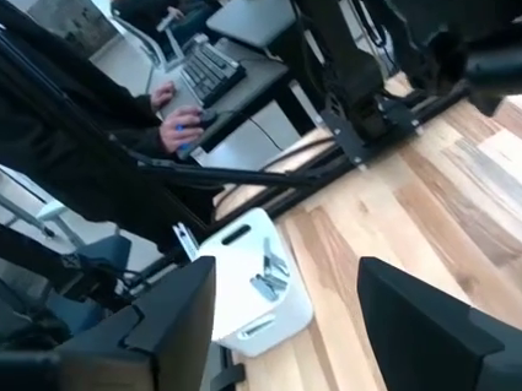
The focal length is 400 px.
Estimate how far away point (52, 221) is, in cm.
185.9
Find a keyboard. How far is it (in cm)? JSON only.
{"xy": [213, 72], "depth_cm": 117.6}
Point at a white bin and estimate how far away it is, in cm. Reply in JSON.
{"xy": [280, 319], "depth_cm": 52.0}
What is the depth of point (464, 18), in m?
0.298
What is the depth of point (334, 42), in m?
0.545
